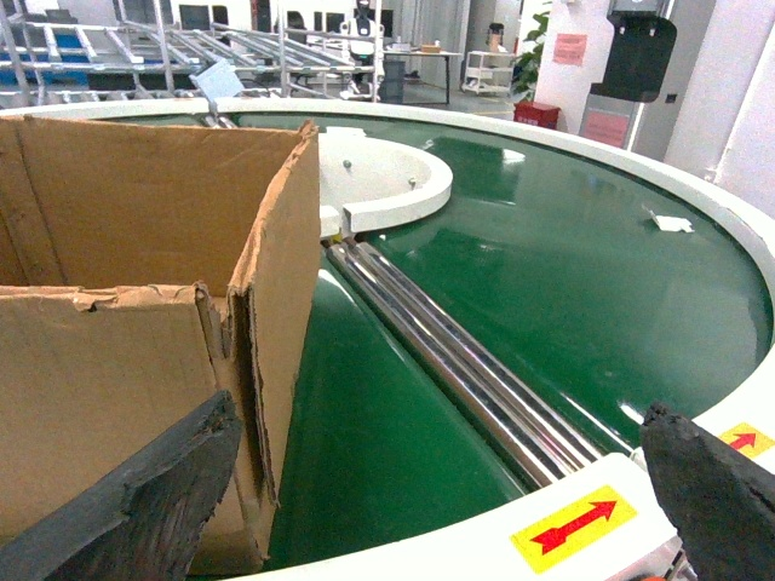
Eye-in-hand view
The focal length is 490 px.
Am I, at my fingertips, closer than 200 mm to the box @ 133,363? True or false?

true

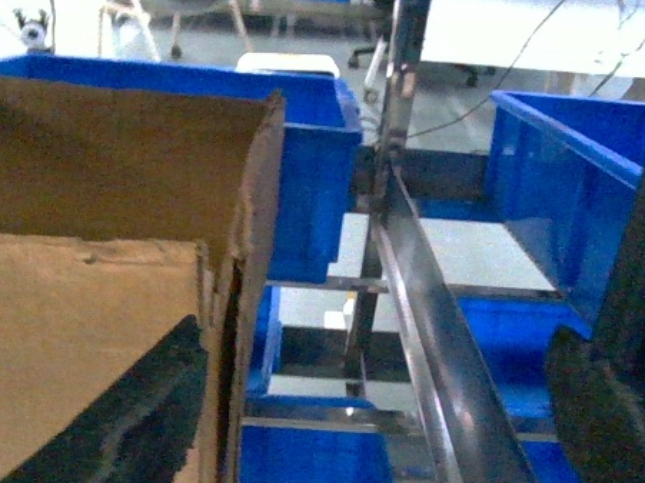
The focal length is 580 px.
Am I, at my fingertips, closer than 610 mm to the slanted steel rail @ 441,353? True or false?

true

